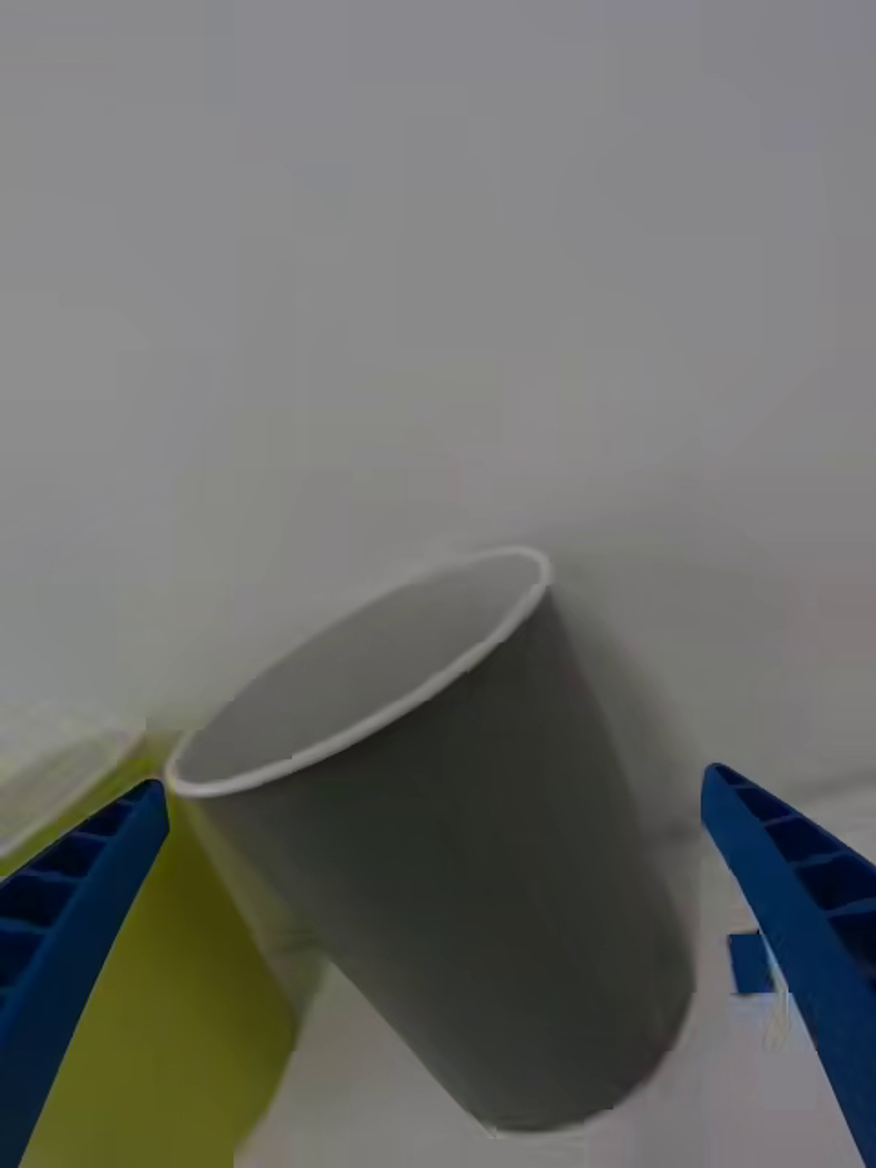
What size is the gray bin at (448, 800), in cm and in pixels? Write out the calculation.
True span ~ 27.8 cm
Opposite edges: (323, 632), (678, 1025)
Apparent span = sqrt((678 - 323)**2 + (1025 - 632)**2) = 530 px
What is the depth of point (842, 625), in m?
0.405
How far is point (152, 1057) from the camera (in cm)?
38.3
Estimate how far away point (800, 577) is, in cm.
40.1
